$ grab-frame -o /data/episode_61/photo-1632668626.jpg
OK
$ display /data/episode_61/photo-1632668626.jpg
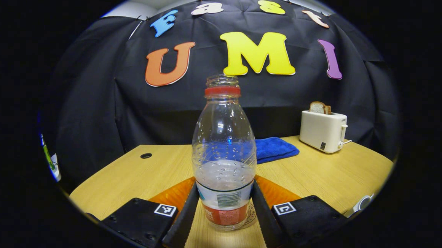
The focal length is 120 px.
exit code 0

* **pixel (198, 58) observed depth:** 18.6 in
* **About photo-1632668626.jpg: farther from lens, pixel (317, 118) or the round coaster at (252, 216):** pixel (317, 118)
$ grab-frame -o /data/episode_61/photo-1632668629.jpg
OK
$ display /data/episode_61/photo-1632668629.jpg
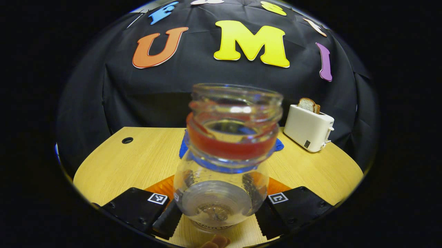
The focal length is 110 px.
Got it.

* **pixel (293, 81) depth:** 15.0 in
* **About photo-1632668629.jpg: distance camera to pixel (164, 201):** 2.4 in
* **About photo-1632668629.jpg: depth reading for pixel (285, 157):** 11.6 in
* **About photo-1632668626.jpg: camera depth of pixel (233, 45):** 17.2 in
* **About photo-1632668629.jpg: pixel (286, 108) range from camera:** 17.5 in
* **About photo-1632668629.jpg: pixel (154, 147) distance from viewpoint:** 12.5 in
